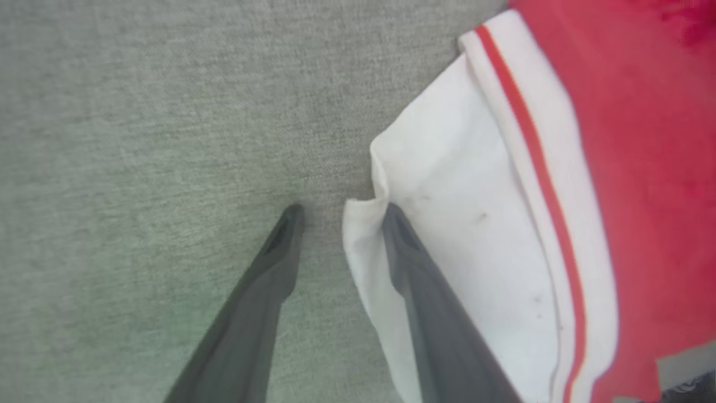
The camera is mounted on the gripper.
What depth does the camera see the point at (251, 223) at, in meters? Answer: Roughly 0.088 meters.
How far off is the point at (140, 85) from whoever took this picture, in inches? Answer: It's 3.0 inches away.
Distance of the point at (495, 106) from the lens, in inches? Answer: It's roughly 3.7 inches from the lens.
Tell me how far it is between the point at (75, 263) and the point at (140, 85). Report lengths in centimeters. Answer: 6.1 centimeters
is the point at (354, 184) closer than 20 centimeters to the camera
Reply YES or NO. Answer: YES
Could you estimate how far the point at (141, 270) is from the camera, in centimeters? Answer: About 8.7 centimeters from the camera.
